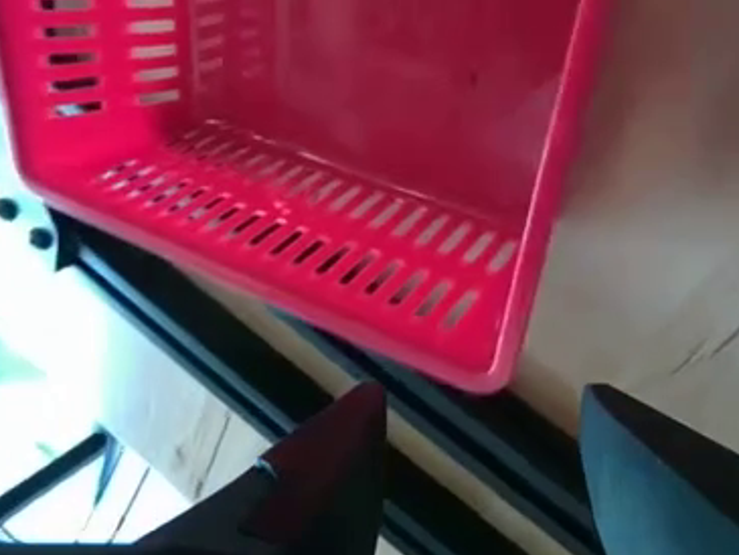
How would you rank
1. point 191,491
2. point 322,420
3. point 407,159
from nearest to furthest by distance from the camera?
point 322,420, point 407,159, point 191,491

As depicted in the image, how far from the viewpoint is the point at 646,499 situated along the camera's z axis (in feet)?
0.251

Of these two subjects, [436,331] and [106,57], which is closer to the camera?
[436,331]

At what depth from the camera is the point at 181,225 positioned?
0.172m

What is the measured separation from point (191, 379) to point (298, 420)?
0.058m

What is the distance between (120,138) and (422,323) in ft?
0.383

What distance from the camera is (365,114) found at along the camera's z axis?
186mm

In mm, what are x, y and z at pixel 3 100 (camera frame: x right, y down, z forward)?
(-94, -45, 180)

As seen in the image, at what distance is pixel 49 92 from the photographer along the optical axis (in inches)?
7.28

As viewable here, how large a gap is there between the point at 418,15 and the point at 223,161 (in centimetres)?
7.2

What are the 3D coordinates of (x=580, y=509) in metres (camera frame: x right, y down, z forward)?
(0.058, 0.064, 0.174)

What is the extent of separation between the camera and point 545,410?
18.8 cm

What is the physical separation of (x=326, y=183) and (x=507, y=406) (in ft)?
0.276

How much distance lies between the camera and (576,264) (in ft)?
0.548

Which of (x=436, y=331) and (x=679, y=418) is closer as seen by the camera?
(x=436, y=331)

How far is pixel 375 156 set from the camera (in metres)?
0.188

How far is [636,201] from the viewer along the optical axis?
152 mm

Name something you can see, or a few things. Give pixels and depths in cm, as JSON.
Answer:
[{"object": "red basket", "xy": [298, 124], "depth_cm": 19.9}]
